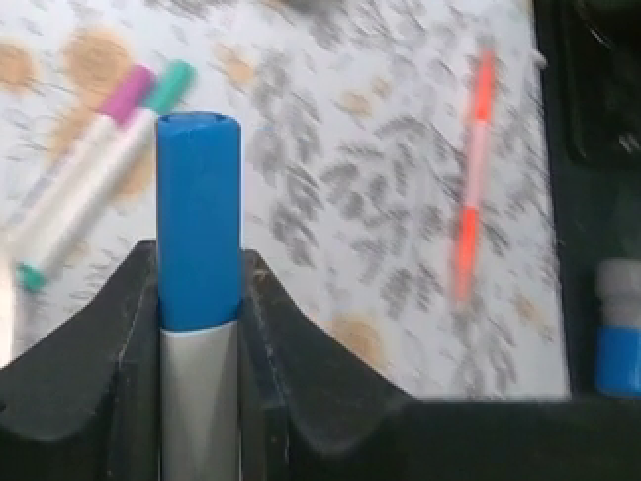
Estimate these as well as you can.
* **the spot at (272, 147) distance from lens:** 36.2 cm.
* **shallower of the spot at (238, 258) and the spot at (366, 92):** The spot at (238, 258).
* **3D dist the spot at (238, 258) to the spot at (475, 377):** 29.3 cm.
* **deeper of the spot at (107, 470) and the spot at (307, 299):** The spot at (307, 299).
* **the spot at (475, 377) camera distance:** 38.3 cm.
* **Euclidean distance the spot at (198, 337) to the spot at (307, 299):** 24.6 cm.
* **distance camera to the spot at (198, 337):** 10.8 cm.
